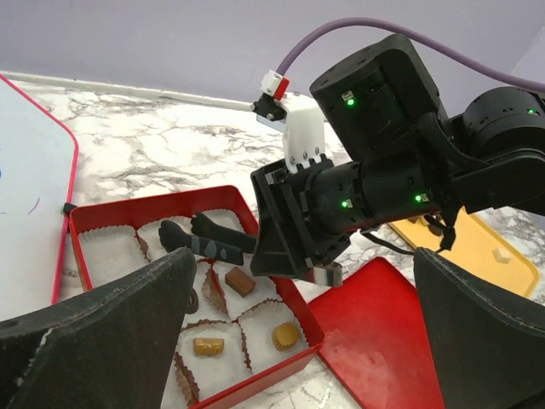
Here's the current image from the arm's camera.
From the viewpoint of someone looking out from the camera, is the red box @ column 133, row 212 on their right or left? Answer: Left.
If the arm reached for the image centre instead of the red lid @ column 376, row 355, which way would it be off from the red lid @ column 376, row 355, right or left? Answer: Left.
